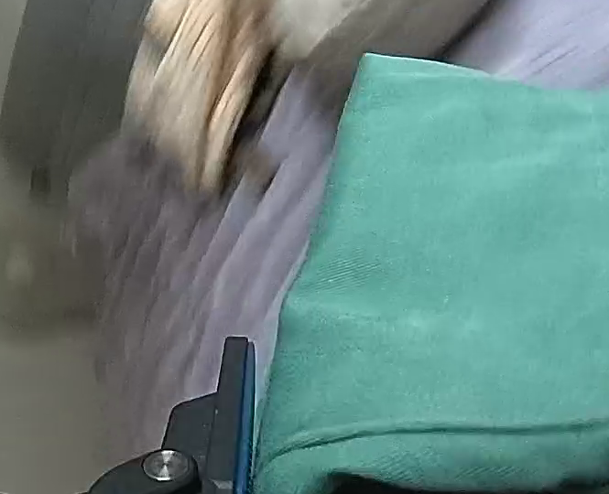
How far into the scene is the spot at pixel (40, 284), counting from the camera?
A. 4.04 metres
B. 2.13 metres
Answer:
B
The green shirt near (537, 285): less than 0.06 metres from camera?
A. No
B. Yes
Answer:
A
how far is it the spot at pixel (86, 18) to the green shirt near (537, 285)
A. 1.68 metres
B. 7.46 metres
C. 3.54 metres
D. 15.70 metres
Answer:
A
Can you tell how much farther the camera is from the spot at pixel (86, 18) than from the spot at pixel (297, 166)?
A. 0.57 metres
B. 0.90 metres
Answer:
B
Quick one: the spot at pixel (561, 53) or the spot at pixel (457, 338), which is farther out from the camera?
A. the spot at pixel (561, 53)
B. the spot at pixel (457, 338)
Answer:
A
